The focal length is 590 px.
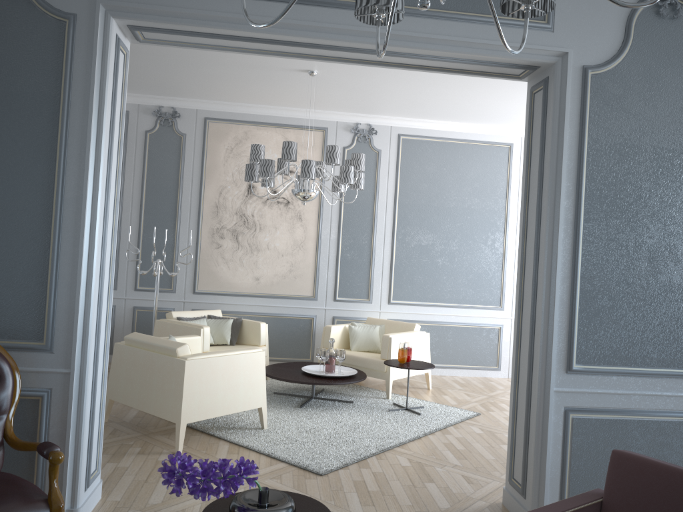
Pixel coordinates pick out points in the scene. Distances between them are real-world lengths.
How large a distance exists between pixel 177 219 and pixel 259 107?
4.74ft

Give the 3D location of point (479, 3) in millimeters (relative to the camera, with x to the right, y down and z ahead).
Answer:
(638, -1116, 2726)

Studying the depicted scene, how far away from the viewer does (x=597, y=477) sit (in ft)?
9.06

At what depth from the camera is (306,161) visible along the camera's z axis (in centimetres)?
442

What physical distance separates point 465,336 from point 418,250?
3.53 feet

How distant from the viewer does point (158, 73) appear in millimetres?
5236

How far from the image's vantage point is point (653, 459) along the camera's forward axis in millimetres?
1899

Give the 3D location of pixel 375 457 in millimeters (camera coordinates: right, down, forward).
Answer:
(207, 1301, 3627)

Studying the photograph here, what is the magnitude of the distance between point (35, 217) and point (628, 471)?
245cm

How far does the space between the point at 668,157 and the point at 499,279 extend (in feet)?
12.3

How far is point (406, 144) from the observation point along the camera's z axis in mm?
6400

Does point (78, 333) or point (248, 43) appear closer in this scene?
point (78, 333)

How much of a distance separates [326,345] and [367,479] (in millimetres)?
2382

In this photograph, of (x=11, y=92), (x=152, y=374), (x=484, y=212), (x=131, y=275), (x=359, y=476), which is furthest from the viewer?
(x=484, y=212)

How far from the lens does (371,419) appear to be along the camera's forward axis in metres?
4.46

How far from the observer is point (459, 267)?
254 inches

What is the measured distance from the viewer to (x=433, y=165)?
21.1 ft

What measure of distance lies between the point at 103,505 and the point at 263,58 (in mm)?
3340

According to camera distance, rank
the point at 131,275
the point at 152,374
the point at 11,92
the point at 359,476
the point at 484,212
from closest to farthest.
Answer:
the point at 11,92, the point at 359,476, the point at 152,374, the point at 131,275, the point at 484,212

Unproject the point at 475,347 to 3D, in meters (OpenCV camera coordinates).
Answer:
(1.46, 1.11, 6.45)

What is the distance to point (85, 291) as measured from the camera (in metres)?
2.53

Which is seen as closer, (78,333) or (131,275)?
(78,333)
